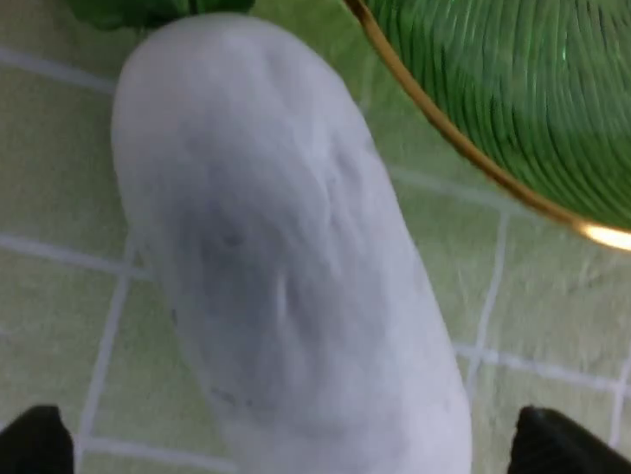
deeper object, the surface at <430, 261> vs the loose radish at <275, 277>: The surface at <430, 261>
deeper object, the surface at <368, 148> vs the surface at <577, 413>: The surface at <577, 413>
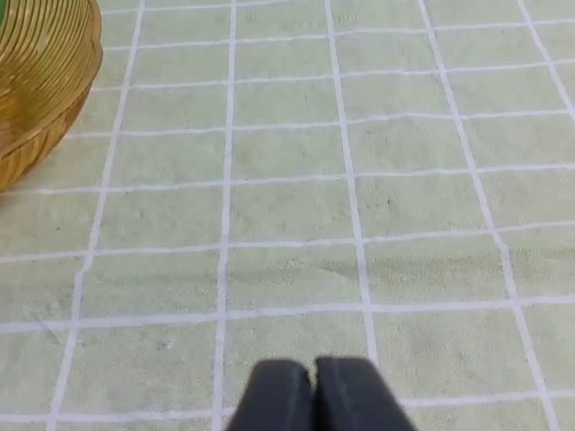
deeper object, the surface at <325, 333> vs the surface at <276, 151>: The surface at <276, 151>
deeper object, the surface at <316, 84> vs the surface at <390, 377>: The surface at <316, 84>
